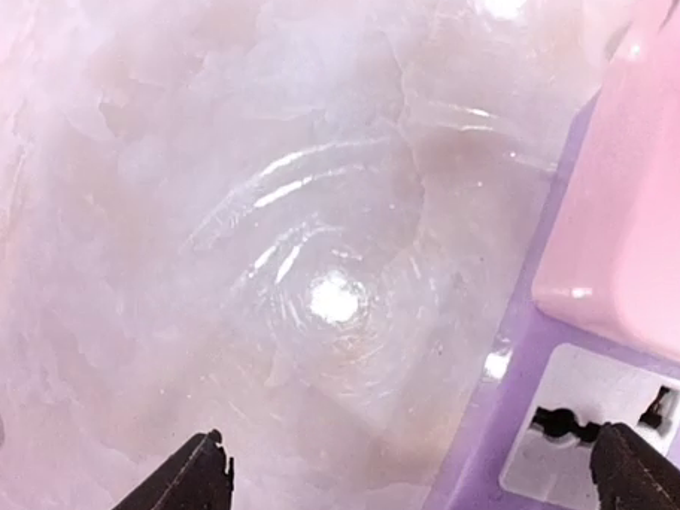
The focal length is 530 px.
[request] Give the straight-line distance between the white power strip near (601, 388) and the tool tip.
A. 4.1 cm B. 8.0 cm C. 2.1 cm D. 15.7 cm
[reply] A.
